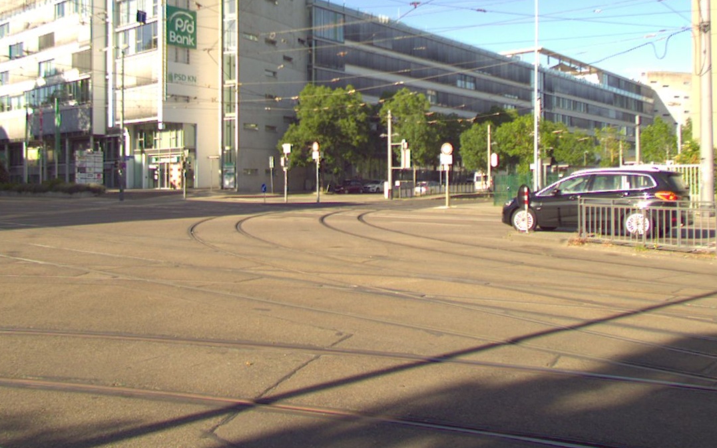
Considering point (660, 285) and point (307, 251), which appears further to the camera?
point (307, 251)

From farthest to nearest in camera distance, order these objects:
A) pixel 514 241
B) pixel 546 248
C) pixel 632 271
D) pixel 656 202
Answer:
pixel 514 241, pixel 546 248, pixel 656 202, pixel 632 271

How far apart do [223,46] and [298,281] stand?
57.4 meters

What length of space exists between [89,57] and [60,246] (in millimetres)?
61451

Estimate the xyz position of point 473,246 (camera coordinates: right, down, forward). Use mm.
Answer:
(2615, 480, 15644)

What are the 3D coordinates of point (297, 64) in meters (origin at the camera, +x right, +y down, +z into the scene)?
(-6.65, -16.92, 71.40)

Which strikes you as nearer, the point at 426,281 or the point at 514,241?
the point at 426,281

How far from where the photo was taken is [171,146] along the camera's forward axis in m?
65.0

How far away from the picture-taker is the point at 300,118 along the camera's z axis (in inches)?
2423

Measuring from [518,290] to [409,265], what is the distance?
10.4 ft

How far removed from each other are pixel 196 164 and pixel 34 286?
2222 inches

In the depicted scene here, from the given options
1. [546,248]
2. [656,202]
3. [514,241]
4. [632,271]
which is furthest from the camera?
[514,241]

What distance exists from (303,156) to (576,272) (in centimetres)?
6287

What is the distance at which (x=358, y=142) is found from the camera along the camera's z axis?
66.3 m

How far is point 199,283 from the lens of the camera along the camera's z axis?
407 inches

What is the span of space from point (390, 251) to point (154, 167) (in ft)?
186

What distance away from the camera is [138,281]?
10.4 meters

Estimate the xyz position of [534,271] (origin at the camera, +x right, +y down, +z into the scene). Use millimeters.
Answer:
(2907, 762, 11491)

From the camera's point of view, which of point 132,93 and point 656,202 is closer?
point 656,202

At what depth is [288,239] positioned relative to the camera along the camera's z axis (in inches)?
699

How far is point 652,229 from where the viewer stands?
15860 mm

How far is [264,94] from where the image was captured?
65.4m

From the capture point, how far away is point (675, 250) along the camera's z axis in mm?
13652
